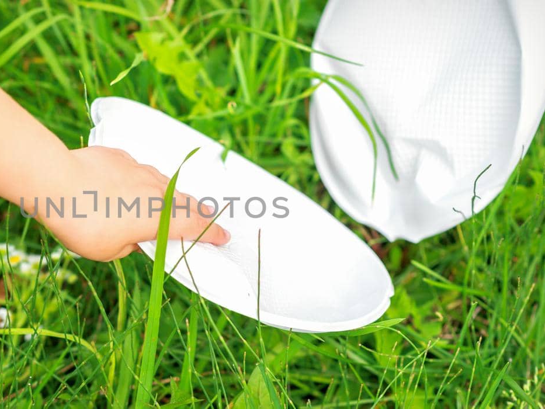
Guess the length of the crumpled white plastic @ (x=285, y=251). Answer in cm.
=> Approximately 18.5 cm.
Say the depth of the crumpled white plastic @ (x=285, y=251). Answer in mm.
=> Approximately 436 mm.
